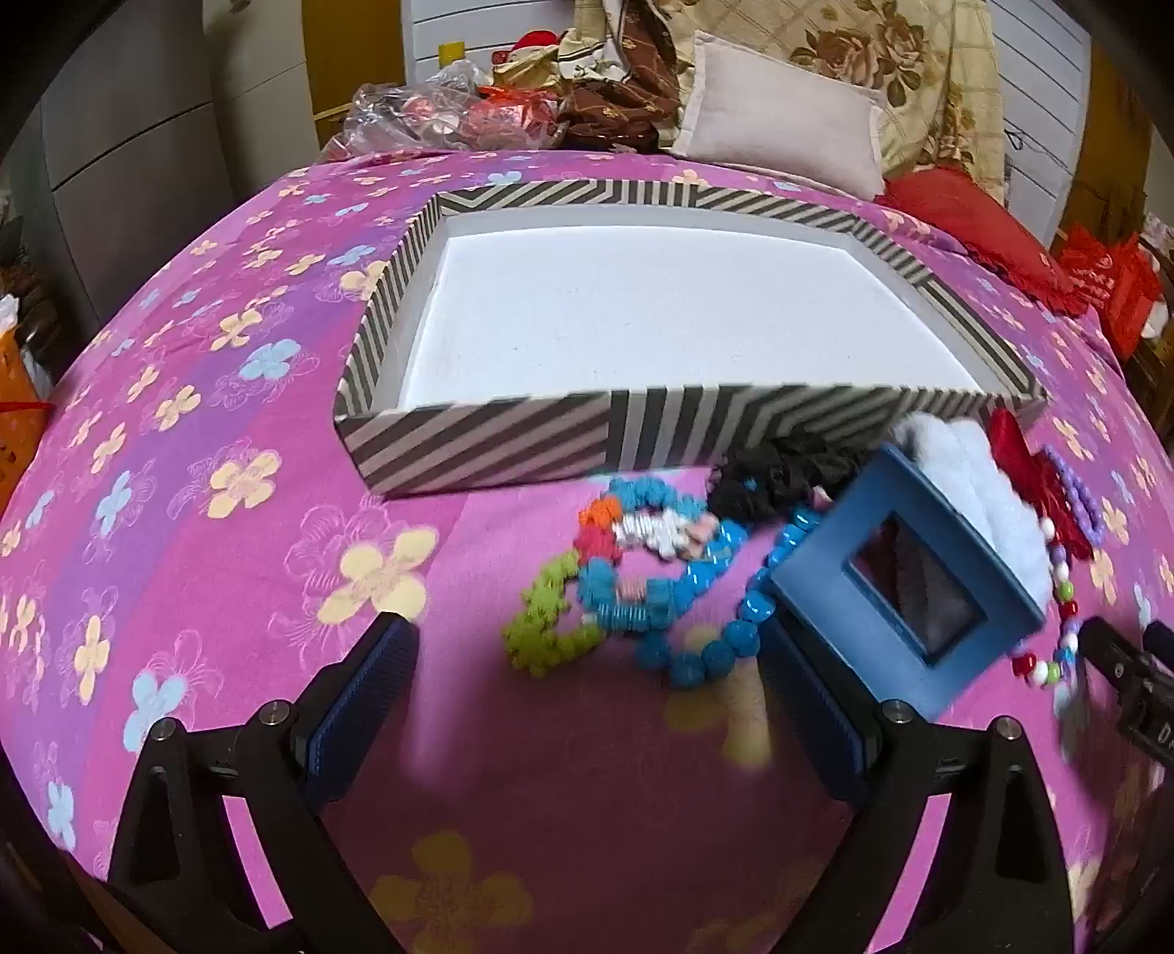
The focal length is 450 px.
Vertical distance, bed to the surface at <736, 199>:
28 millimeters
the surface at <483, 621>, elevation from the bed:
0 millimeters
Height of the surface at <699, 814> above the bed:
0 millimeters
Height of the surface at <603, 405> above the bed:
34 millimeters
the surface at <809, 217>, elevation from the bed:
23 millimeters
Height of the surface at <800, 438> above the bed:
16 millimeters
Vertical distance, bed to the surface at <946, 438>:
35 millimeters
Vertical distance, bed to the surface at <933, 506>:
46 millimeters
